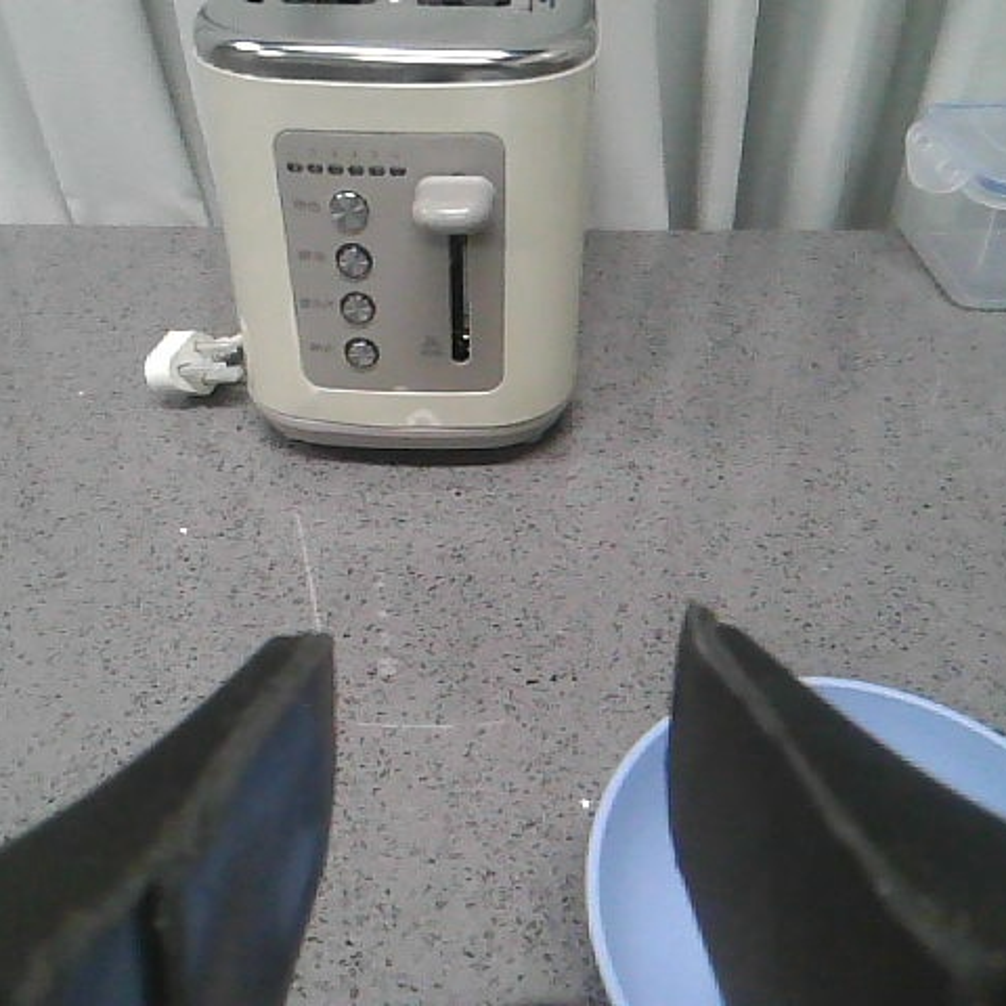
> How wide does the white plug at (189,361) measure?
3.9 cm
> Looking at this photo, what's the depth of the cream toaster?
36.6 cm
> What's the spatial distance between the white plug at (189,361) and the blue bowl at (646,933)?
33.6 cm
